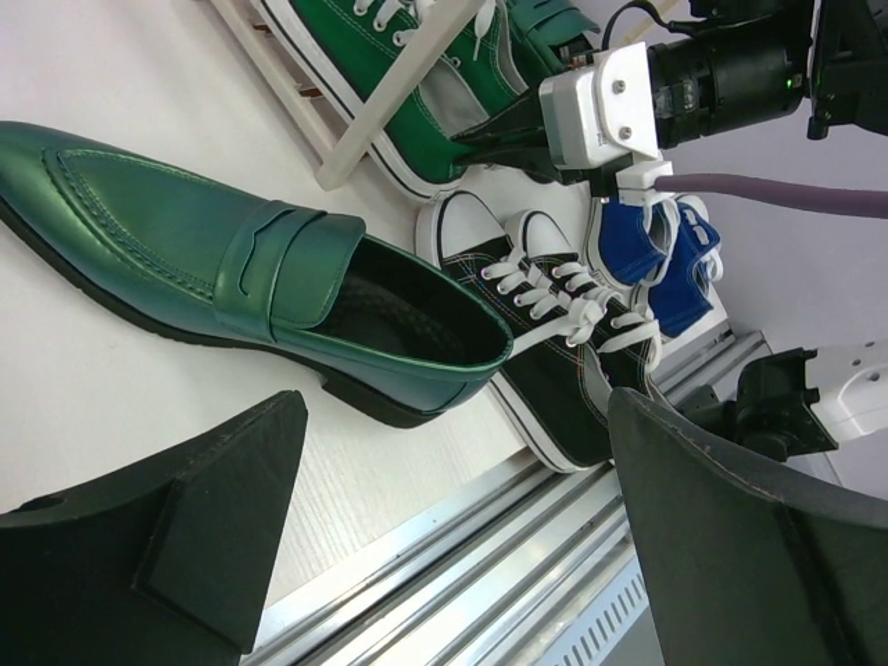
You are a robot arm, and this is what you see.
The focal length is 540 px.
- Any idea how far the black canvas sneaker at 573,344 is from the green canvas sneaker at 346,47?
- 27.2 cm
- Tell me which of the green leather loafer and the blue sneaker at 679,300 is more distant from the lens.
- The blue sneaker
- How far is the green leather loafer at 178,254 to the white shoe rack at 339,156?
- 15.8 cm
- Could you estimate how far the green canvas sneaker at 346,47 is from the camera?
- 38.6 cm
